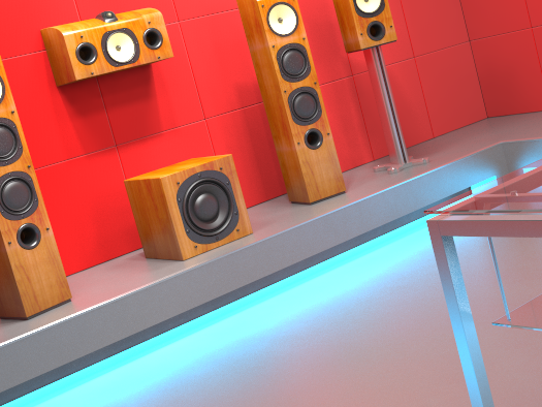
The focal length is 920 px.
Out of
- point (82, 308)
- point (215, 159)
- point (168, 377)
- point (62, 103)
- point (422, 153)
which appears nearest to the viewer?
point (168, 377)

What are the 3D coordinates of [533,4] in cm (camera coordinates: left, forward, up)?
(-152, 519, 115)

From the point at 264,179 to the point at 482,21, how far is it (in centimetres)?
182

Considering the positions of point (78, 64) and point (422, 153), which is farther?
point (422, 153)

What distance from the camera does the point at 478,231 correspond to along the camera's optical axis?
1305 millimetres

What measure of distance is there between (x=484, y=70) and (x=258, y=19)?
6.55 feet

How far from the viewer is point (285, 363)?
302 cm

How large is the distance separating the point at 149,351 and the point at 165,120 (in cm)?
132

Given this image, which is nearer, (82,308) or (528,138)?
(82,308)

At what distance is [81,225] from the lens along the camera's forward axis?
4.22 metres

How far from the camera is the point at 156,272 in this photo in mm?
3749

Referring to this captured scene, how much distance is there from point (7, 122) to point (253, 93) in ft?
5.15

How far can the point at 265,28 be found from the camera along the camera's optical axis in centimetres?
419

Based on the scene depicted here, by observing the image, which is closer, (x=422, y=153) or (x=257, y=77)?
(x=257, y=77)

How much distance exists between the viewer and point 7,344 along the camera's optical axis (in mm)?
3235

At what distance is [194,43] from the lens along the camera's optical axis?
456 cm

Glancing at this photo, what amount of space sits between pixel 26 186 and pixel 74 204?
68 centimetres

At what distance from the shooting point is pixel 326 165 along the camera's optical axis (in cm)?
434

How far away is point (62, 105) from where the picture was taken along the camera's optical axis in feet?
13.7

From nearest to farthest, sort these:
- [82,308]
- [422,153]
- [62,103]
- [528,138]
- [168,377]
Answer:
[168,377] < [82,308] < [62,103] < [528,138] < [422,153]

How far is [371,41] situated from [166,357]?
76.7 inches

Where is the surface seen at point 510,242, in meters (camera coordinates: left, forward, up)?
(-0.98, 3.70, -0.16)

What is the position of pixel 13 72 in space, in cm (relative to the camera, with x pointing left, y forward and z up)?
(113, 406, 57)
